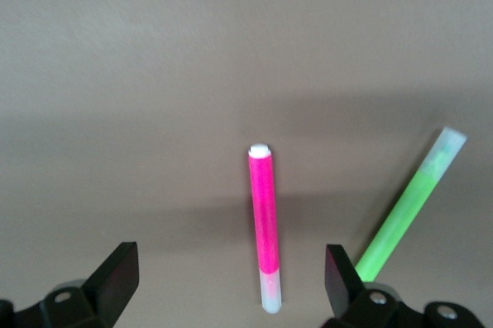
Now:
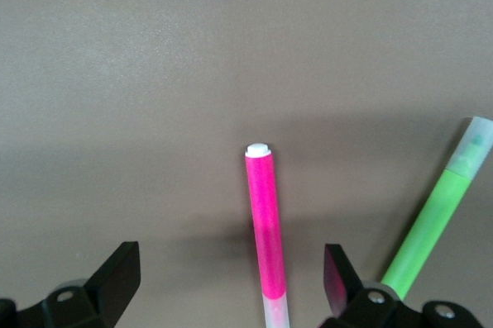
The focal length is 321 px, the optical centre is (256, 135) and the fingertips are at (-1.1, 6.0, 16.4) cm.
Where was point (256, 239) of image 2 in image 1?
[255, 224]
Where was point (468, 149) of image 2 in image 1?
[437, 155]
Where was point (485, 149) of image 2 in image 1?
[451, 156]
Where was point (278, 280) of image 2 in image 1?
[273, 258]
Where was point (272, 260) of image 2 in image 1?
[269, 242]
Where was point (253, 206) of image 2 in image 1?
[254, 198]
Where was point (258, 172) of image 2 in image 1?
[259, 170]
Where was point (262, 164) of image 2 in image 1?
[263, 164]
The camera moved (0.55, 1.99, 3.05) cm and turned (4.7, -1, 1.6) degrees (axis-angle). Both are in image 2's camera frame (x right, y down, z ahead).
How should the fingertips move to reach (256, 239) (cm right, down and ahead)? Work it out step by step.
Match in image 1: (255, 224)
Lens distortion: small
Corrected for the turn = (255, 224) rotated by (-4.7, 1, -1.6) degrees = (264, 253)
Shift in y = 253 - 239 = 14 px
Pixels from centre = 253 - 135 = 118 px
Depth = (focal length × move down - pixels from centre × move ahead) / shift = (321 × 1.99 - 118 × 3.05) / 14 = (638.79 - 359.9) / 14 = 278.89 / 14 = 19.9 cm
Right of the camera = (x - centre x) × depth / focal length = (256 - 256) × 19.9 / 321 = 0.0 cm
Down from the camera = (y - centre y) × depth / focal length = (239 - 135) × 19.9 / 321 = 6.4 cm
Offset = (right, down, depth) - fingertips = (0.0, 6.4, 19.9) - (-1.1, 6.0, 16.4) = (1.1, 0.4, 3.5) cm
Is that point where the fingertips would close? no
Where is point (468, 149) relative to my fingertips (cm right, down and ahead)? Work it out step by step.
Match in image 1: (437, 155)
Lens distortion: small
Corrected for the turn = (437, 155) rotated by (-4.7, 1, -1.6) degrees = (447, 177)
Shift in y = 177 - 149 = 28 px
Pixels from centre = 177 - 135 = 42 px
Depth = (focal length × move down - pixels from centre × move ahead) / shift = (321 × 1.99 - 42 × 3.05) / 28 = (638.79 - 128.1) / 28 = 510.69 / 28 = 18.2 cm
Right of the camera = (x - centre x) × depth / focal length = (468 - 256) × 18.2 / 321 = 12.0 cm
Down from the camera = (y - centre y) × depth / focal length = (149 - 135) × 18.2 / 321 = 0.8 cm
Offset = (right, down, depth) - fingertips = (12.0, 0.8, 18.2) - (-1.1, 6.0, 16.4) = (13.1, -5.2, 1.8) cm
Is that point where the fingertips would close? no
